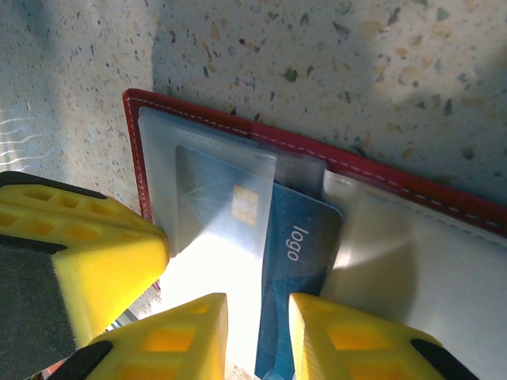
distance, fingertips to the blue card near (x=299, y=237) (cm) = 2.8
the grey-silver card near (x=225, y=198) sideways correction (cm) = left: 1.0
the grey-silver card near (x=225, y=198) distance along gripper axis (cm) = 1.4
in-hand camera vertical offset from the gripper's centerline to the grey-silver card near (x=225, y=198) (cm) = up: 3.0
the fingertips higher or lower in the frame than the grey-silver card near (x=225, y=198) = lower
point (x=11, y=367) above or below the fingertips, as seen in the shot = below
